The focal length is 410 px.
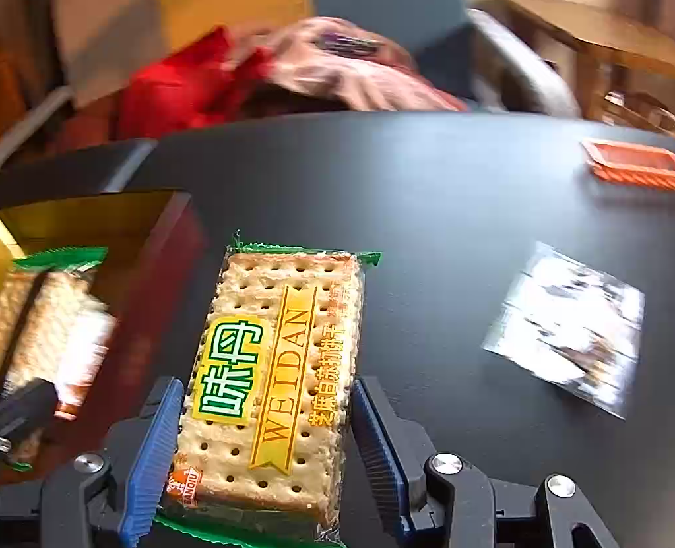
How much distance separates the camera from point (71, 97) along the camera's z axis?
3.170ft

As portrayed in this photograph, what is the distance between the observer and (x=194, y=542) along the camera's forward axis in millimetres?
175

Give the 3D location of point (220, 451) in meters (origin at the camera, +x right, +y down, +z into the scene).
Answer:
(-0.030, 0.048, 0.099)

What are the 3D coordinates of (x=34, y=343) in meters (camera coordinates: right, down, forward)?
(-0.121, 0.029, 0.130)

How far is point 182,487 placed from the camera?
0.304 feet

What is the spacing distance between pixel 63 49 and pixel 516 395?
134.8cm

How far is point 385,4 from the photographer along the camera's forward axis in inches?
31.20

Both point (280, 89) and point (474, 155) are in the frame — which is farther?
point (280, 89)

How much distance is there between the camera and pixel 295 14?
81.9cm

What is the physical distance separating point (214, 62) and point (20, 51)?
1.113m

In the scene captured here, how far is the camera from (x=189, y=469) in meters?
0.096

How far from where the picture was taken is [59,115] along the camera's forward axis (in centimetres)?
99.9

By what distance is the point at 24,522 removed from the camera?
50mm

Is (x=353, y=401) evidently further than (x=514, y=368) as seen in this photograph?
No

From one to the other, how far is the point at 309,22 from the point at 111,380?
69.0cm

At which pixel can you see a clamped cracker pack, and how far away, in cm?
(280, 375), 11.2 cm

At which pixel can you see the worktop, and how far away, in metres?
[464, 210], 0.335 metres

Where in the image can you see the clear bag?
[567, 335]

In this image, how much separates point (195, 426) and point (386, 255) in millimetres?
226

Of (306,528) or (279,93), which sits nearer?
(306,528)
